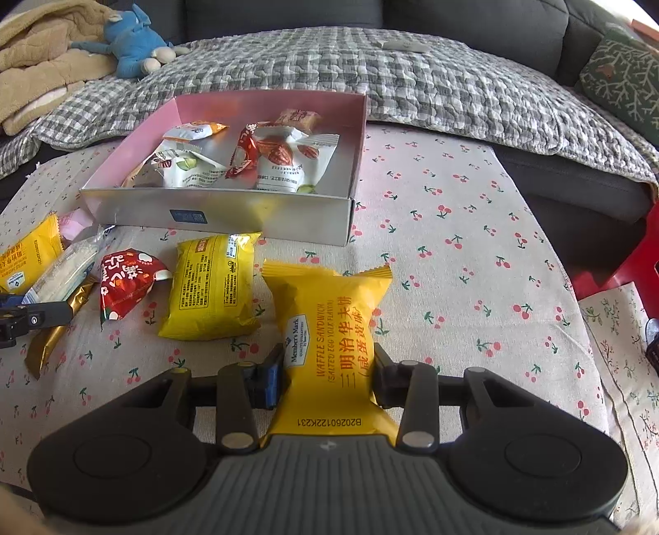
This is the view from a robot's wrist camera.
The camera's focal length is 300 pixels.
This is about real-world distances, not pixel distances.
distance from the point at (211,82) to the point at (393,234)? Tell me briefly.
34.5 cm or so.
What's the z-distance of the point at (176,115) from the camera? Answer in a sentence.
It's about 33.2 cm away.
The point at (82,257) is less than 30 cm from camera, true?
Yes
